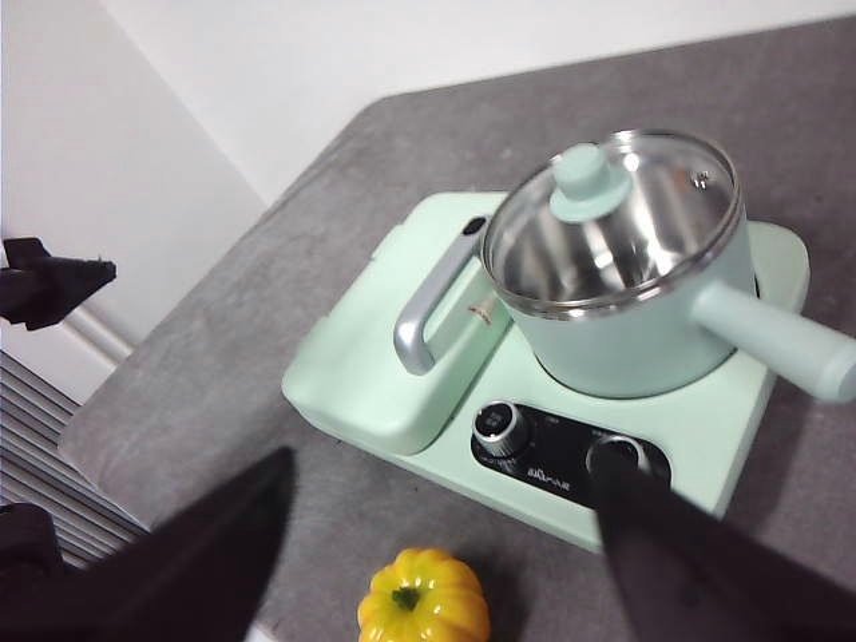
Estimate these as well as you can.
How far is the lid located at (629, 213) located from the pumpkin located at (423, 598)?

0.260 m

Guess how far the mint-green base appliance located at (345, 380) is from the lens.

0.474 m

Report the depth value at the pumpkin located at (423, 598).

0.362 m

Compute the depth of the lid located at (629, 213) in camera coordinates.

0.356 m

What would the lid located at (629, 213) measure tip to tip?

0.155 m

